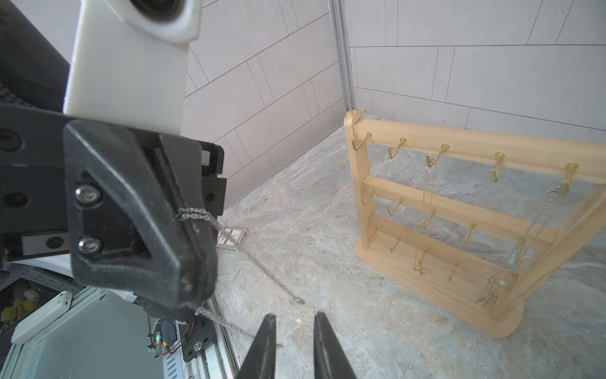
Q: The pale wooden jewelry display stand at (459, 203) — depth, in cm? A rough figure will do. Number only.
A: 25
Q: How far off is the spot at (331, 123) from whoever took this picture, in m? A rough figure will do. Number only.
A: 0.86
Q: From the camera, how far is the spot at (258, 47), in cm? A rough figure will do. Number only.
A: 61
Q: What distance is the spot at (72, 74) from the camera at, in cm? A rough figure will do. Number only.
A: 9
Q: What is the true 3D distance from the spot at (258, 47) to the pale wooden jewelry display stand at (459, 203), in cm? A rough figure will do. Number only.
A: 63
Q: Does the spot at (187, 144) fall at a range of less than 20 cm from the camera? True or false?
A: True.
